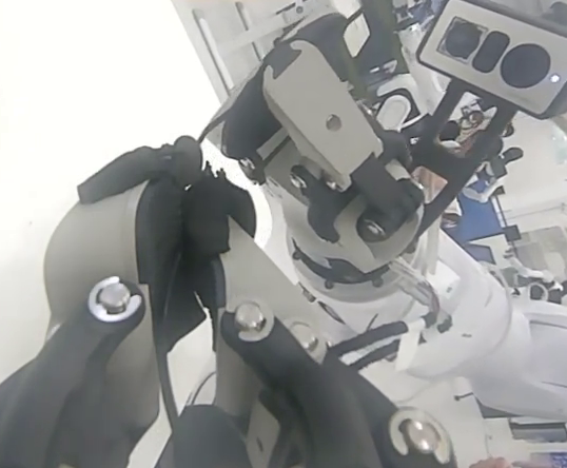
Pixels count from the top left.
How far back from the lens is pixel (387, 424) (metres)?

0.082 metres

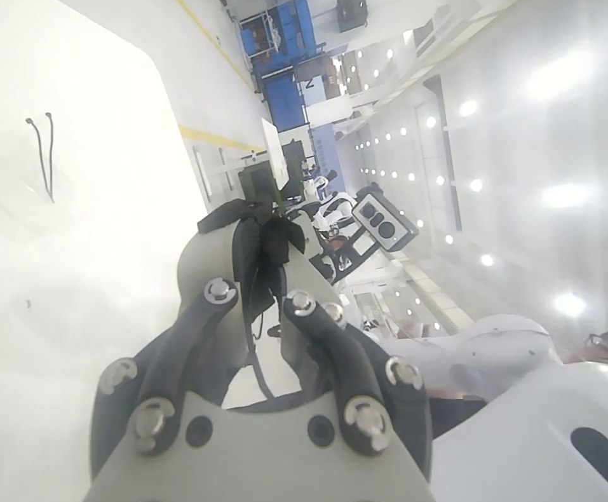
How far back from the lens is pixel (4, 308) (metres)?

0.238 metres

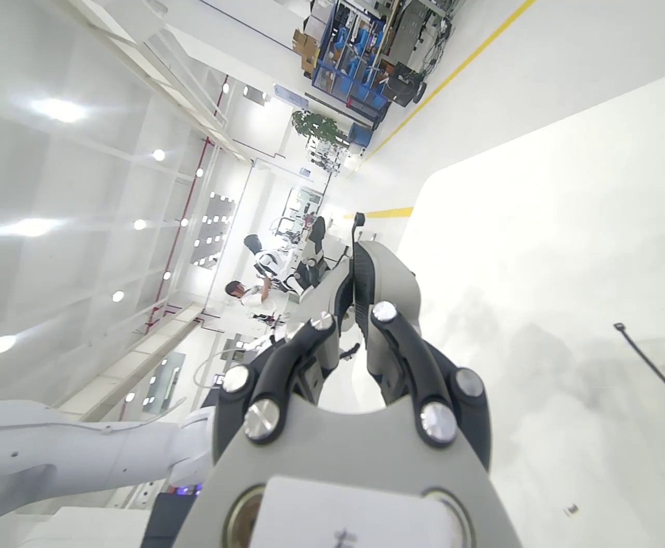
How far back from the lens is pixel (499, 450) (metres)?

0.240 metres

